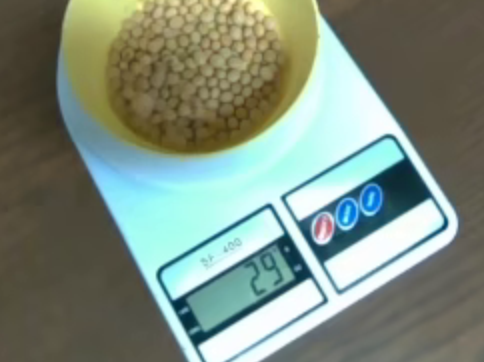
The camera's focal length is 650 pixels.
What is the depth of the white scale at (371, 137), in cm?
34.1
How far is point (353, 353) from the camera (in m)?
0.324
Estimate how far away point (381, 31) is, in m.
0.383
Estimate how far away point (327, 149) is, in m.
0.339
